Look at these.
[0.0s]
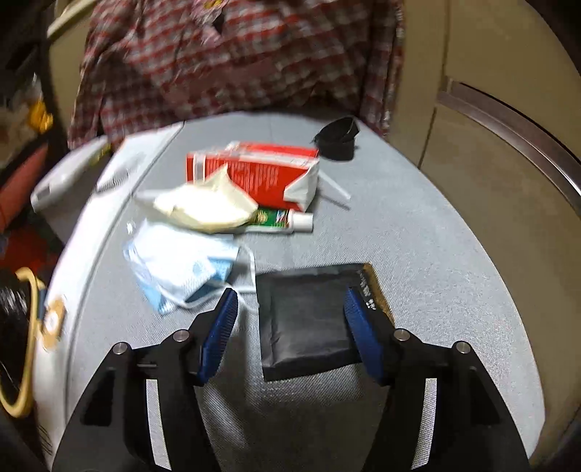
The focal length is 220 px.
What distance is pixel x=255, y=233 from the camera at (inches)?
About 7.4 inches
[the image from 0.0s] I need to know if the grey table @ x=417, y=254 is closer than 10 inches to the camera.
Yes
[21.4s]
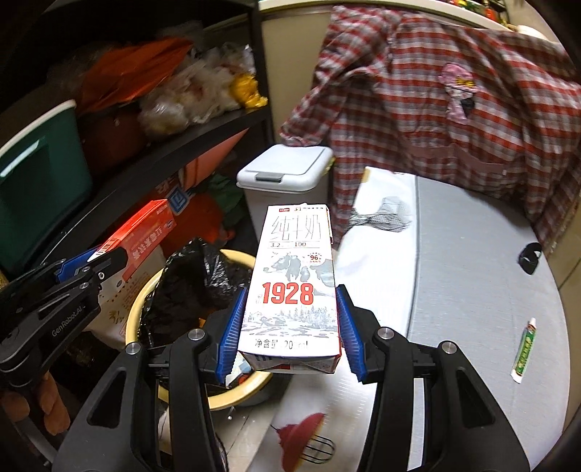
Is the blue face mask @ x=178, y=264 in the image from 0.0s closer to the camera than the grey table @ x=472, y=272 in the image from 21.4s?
Yes
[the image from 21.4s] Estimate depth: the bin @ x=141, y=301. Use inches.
About 12.6 inches
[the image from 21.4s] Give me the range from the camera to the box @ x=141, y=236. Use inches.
About 6.7 inches
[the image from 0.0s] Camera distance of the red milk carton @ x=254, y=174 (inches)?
About 7.0 inches
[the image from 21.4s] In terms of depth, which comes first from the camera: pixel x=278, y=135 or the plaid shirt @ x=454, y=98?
The plaid shirt @ x=454, y=98
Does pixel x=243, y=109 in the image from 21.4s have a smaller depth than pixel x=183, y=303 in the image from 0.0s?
No
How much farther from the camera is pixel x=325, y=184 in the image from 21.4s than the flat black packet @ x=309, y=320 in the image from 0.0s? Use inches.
19.3 inches
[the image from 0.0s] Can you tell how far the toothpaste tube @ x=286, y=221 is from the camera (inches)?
About 7.2 inches
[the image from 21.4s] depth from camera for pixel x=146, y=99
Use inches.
About 13.3 inches
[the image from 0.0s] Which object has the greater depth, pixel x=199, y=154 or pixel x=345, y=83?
Pixel x=345, y=83
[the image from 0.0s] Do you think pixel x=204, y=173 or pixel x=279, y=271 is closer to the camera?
Pixel x=279, y=271
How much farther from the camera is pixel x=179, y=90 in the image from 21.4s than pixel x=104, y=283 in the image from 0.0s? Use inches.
9.8 inches
